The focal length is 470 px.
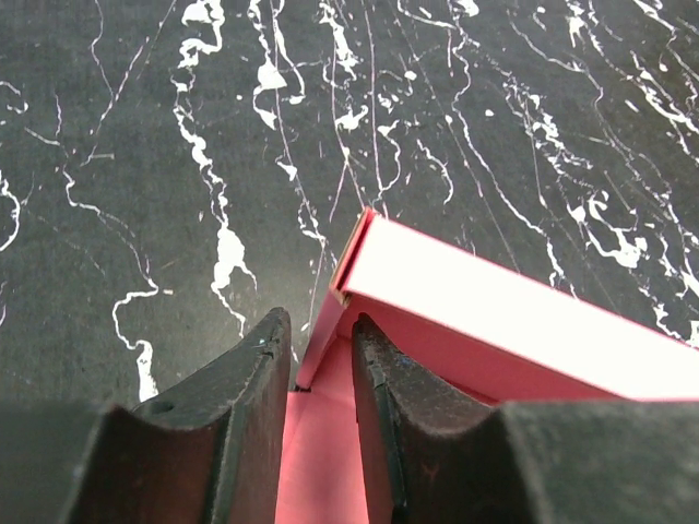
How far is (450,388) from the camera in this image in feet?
0.29

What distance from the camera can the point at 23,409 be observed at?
0.105 feet

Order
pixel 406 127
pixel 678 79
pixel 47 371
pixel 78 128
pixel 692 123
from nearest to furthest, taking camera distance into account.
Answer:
pixel 47 371 < pixel 78 128 < pixel 406 127 < pixel 692 123 < pixel 678 79

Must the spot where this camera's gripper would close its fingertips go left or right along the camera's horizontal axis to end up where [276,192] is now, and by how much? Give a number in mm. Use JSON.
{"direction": "left", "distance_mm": 23}

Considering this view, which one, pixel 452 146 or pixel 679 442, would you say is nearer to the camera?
pixel 679 442

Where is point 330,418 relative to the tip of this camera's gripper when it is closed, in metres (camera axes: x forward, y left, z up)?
(0.014, -0.003, -0.035)

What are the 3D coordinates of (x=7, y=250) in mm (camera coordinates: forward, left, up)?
(171, 129, 4)

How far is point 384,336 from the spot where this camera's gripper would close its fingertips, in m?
0.04

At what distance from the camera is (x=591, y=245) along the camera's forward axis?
234 mm

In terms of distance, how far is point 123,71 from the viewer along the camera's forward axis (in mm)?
226

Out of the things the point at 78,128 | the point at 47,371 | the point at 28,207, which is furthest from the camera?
the point at 78,128

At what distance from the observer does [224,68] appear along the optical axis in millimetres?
241

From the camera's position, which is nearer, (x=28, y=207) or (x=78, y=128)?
(x=28, y=207)

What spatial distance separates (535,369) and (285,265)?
0.11 metres

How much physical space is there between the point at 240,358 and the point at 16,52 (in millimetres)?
216

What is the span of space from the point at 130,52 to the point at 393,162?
144 millimetres

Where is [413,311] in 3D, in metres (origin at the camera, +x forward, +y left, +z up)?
(0.102, -0.014, -0.011)

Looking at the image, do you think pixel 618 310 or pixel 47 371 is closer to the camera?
pixel 47 371

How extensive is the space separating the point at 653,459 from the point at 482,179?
0.22m

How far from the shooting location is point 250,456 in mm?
77

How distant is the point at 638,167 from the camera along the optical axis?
27.1 centimetres

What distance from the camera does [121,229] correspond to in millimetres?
185

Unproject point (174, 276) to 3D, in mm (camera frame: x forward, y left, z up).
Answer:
(181, 68, -6)

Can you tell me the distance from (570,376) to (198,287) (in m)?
0.13

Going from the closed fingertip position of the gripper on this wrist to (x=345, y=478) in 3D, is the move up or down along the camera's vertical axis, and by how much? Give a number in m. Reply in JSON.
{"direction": "down", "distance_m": 0.052}

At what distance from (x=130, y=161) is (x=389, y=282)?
152 millimetres

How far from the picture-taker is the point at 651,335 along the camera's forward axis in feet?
0.36
